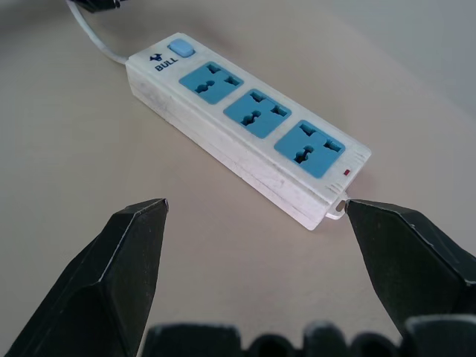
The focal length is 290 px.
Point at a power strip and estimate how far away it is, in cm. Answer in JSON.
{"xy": [283, 149], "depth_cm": 18.9}
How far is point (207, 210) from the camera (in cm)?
20.5
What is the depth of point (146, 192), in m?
0.207
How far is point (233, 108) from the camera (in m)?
0.204
